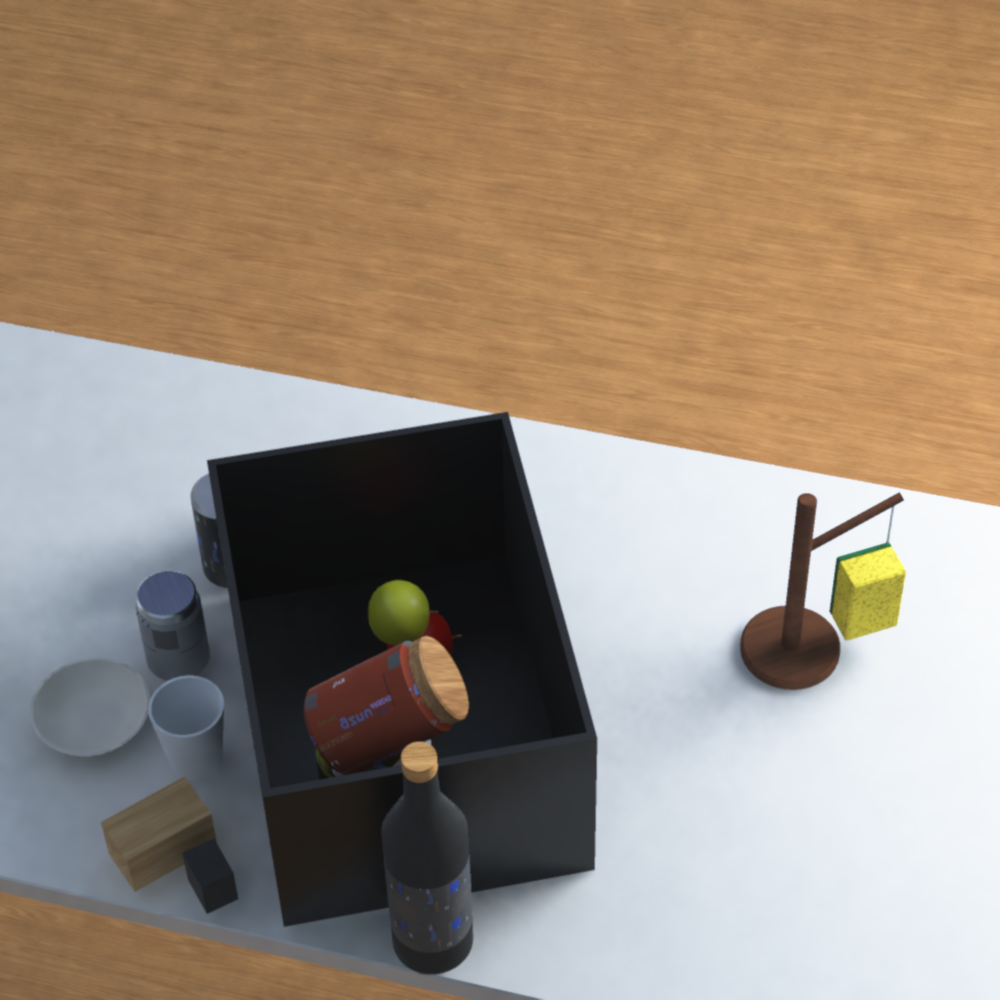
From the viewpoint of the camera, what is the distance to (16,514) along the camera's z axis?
2.692 metres

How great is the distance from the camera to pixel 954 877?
7.808 ft

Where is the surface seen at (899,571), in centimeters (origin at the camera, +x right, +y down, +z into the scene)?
(39.0, 7.0, 245.0)

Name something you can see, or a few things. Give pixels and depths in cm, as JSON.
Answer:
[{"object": "bottle", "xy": [427, 870], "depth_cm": 218.5}, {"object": "bowl", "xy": [90, 706], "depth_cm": 252.2}]

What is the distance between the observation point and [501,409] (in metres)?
3.849

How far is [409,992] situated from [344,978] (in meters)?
0.087

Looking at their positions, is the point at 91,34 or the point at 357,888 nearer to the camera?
the point at 357,888

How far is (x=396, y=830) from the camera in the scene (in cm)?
217.8

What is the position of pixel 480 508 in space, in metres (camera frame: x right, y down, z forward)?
(-0.020, 0.009, 2.570)

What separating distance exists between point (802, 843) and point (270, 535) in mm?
613

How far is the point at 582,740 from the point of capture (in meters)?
2.223

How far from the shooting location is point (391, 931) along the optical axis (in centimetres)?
232.5

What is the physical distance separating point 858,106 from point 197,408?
1.862 meters

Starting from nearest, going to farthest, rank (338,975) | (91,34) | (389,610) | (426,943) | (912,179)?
(426,943)
(389,610)
(338,975)
(912,179)
(91,34)

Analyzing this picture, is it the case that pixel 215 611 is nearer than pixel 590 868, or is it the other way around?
pixel 590 868

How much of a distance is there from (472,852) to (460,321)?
5.761 feet

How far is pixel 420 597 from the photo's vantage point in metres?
2.452

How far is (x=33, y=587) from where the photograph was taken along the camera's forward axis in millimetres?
2627
